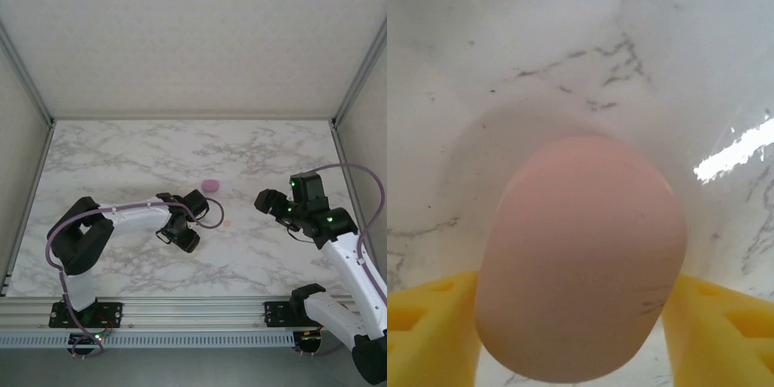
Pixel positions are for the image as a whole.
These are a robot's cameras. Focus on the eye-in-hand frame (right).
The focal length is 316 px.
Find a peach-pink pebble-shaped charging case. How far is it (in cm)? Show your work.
Position in the image: (581, 257)
Edge pixels: (490, 232), (670, 292)
Size in pixels = √((670 − 490)² + (292 − 232)²) = 190 px
Physical size ≈ 4.1 cm
Distance from the camera = focal length × physical size ÷ size in pixels = 316 × 4.1 ÷ 190 = 6.8 cm
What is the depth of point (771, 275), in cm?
9.4
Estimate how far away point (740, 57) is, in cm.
7.1
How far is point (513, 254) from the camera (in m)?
0.07
